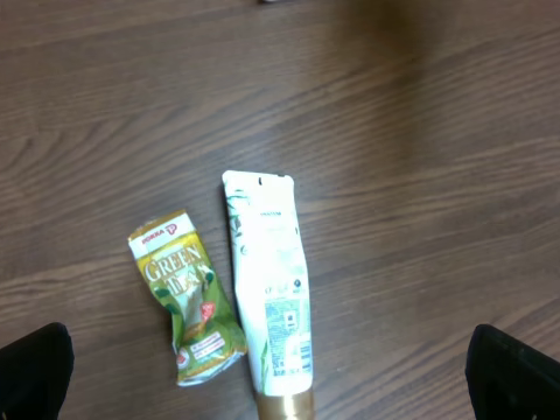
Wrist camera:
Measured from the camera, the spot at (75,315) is 31.9 cm away.
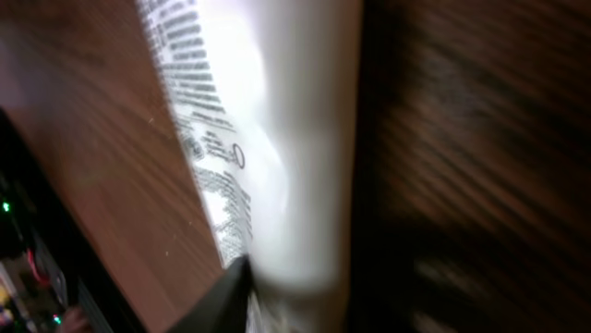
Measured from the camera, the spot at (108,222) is 23.2 cm away.
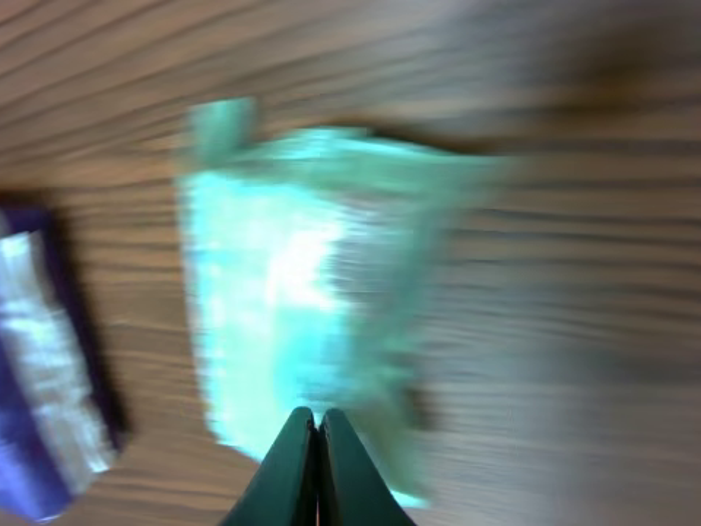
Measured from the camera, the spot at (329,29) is 12.0 cm away.
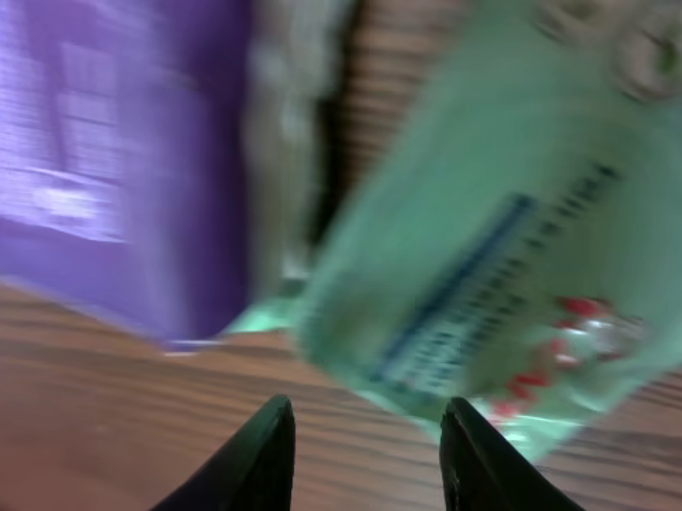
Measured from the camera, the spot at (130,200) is 7.0 cm away.
